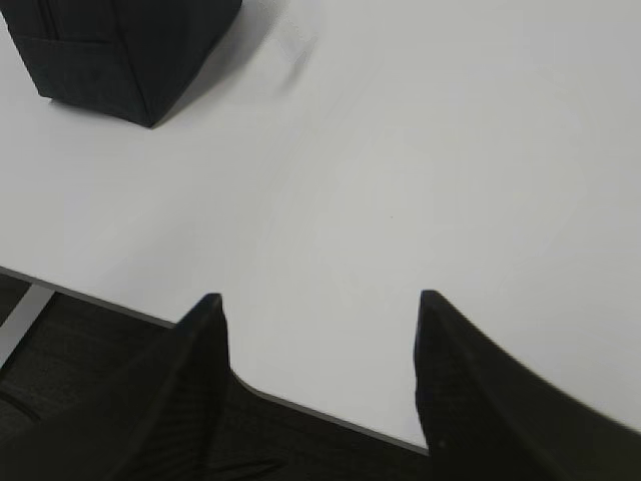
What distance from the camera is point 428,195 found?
1.377 feet

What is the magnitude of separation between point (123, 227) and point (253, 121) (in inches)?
6.20

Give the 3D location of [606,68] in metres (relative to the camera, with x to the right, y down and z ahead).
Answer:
(0.295, -0.160, 0.515)

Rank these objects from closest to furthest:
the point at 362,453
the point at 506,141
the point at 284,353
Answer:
1. the point at 284,353
2. the point at 506,141
3. the point at 362,453

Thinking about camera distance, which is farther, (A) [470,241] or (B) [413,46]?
(B) [413,46]

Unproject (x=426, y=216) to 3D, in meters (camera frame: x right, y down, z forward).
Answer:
(0.086, -0.005, 0.407)

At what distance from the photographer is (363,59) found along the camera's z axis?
0.53 meters

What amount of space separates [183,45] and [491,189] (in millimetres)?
311

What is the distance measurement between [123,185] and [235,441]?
764 millimetres

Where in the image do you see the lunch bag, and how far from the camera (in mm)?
(119, 50), 400 mm

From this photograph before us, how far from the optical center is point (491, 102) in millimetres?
488

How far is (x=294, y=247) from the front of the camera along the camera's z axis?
390 mm

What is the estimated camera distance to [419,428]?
31.0cm

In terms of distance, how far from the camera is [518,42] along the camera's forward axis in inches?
21.43

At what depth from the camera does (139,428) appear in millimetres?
68

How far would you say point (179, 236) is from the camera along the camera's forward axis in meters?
0.40

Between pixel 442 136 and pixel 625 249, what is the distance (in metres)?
0.18

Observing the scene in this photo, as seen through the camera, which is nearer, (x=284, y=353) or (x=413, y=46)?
(x=284, y=353)
